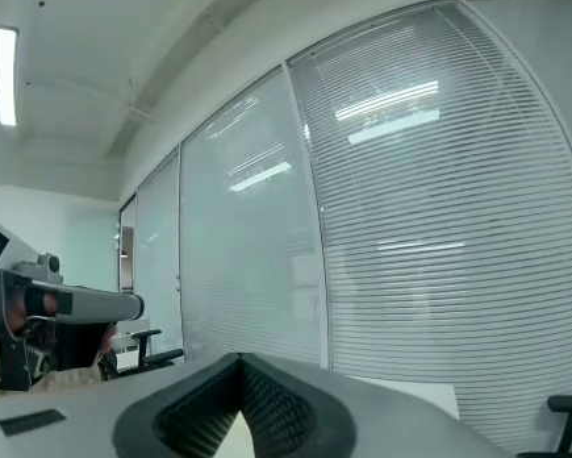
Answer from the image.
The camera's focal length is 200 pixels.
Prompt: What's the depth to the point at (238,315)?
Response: 3.1 feet

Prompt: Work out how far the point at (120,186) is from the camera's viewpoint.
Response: 8.0 feet

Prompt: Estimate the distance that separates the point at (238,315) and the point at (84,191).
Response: 10.5 feet

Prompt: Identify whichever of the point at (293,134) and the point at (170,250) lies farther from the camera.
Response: the point at (170,250)

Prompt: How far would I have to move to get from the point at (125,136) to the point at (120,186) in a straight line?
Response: 2.6 feet

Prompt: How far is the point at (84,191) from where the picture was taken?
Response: 6.9 feet

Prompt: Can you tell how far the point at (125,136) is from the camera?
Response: 7.6 feet

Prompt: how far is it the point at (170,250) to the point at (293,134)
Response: 3.9 feet

